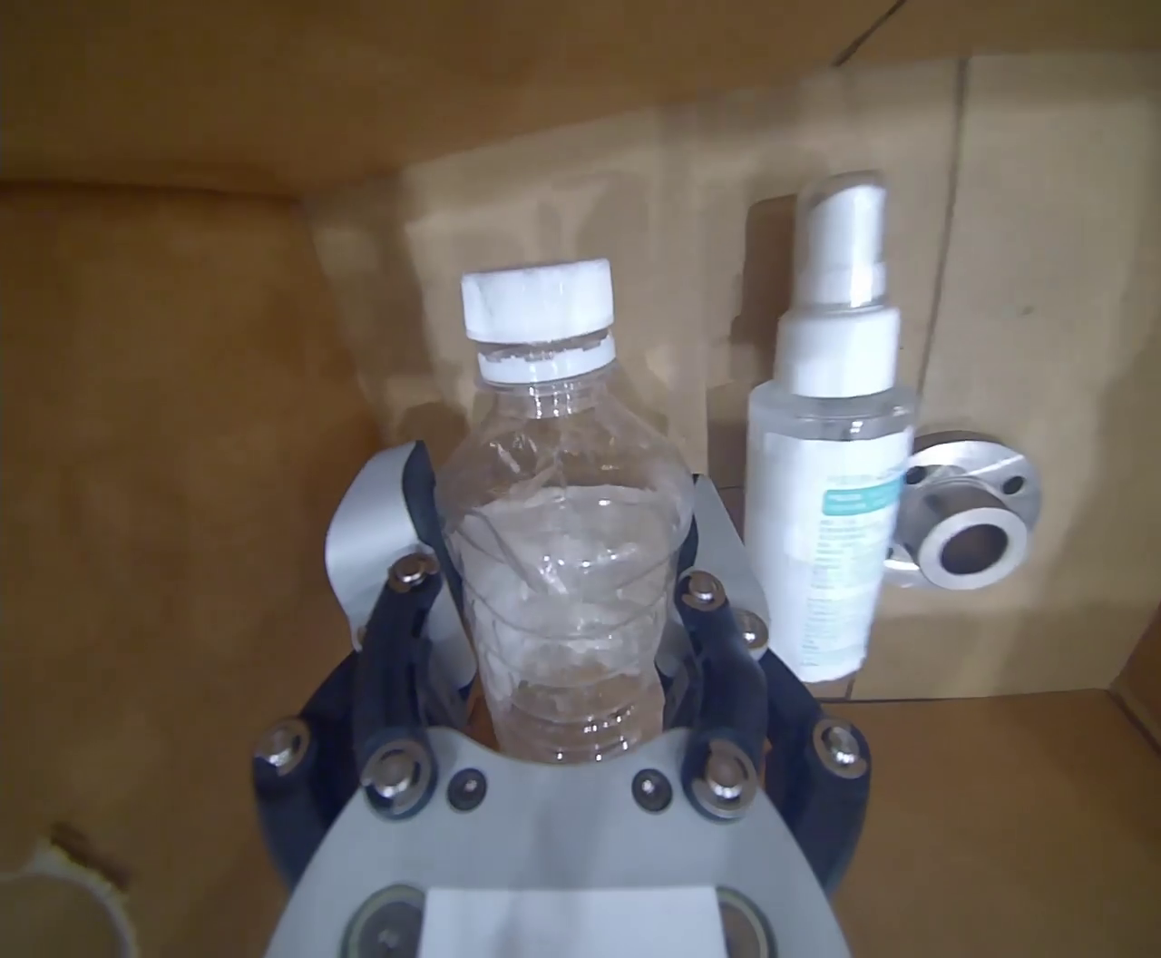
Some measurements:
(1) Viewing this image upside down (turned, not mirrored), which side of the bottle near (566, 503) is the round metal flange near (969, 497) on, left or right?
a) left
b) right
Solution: a
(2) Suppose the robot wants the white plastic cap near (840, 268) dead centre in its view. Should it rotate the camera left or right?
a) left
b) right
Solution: b
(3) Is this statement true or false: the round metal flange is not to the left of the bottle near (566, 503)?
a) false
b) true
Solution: b
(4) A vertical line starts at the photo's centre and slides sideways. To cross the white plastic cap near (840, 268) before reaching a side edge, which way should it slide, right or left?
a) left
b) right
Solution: b
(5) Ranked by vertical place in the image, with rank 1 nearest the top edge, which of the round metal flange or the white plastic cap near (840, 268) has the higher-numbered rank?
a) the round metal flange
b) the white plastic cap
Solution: a
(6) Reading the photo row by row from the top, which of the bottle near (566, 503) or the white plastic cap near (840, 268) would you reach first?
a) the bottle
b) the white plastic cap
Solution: b
